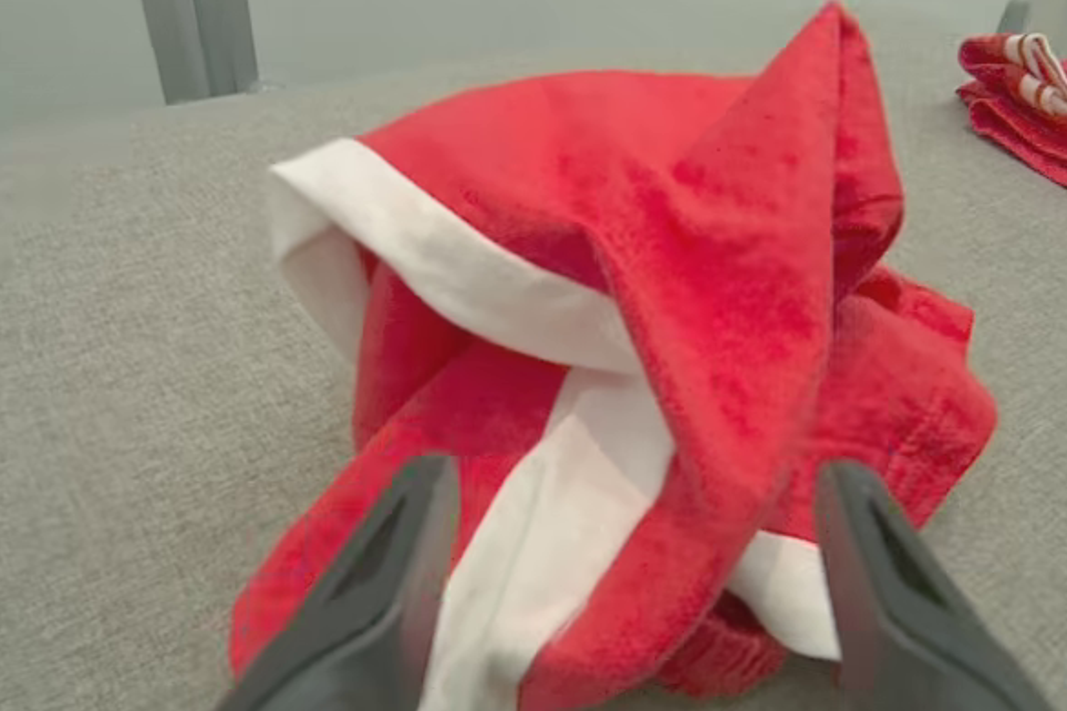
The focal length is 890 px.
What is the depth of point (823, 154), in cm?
15.9
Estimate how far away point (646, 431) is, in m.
0.148
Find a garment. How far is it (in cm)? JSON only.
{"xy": [575, 254], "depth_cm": 14.3}
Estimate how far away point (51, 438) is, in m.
0.218
